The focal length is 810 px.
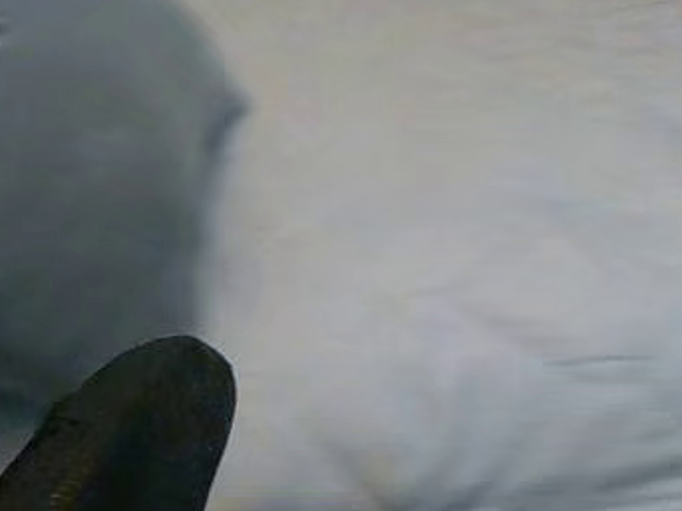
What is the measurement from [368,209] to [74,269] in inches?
9.45

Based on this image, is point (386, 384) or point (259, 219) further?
point (259, 219)

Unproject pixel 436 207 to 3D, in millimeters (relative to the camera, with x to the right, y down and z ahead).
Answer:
(66, -32, 559)

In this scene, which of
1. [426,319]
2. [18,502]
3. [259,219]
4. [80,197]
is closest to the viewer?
[18,502]

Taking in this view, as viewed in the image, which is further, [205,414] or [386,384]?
[386,384]

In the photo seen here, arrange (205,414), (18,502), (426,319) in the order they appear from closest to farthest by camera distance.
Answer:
(18,502), (205,414), (426,319)

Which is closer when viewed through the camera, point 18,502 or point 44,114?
point 18,502

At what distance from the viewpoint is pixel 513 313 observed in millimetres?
461

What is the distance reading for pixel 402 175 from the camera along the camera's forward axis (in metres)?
0.60

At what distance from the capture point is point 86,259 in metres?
0.37

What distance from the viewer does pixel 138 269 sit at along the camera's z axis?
0.40 meters

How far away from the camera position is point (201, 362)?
0.10 meters

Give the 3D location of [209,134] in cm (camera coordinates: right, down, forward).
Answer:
(-10.0, -9.2, 64.9)

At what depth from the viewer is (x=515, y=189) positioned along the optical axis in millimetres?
575

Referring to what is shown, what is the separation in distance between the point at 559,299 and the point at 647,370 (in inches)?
2.60

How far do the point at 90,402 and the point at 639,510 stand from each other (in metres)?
0.39

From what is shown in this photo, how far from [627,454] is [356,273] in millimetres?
190

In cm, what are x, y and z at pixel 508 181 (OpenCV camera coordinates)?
(12.1, -5.3, 58.5)

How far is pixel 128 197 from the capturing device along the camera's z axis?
1.365 feet

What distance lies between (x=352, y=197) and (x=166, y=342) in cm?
48.1

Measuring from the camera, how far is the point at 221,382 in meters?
0.10

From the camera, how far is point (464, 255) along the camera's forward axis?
507mm

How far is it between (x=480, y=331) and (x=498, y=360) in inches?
0.89
